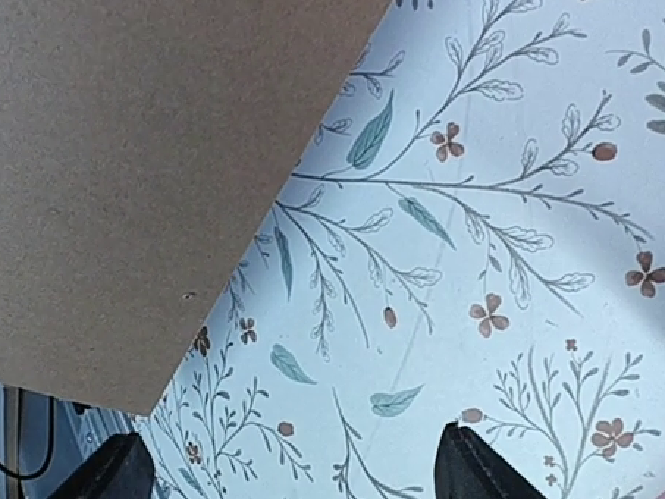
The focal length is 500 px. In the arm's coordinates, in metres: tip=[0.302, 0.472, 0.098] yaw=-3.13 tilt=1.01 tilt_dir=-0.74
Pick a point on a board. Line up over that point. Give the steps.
Board: pixel (77, 74)
Where the gripper would land: (489, 385)
Error right in the image ≈ -0.072 m
Error up in the image ≈ 0.103 m
Image right, in the arm's axes = (cos(yaw), sin(yaw)) = (cos(-3.13), sin(-3.13)) = (-1.000, -0.012)
Image up, in the arm's axes = (-sin(yaw), cos(yaw)) = (0.012, -1.000)
Move = error right · image right + error up · image up = -0.072 · (-1.000, -0.012) + 0.103 · (0.012, -1.000) = (0.073, -0.102) m
Target = tip + move = (0.302, 0.472) + (0.073, -0.102) = (0.375, 0.370) m
Distance to move = √(0.073² + (-0.102)²) = 0.125 m
Lined up already (within 0.02 m)? 0.125 ≥ 0.02, so no
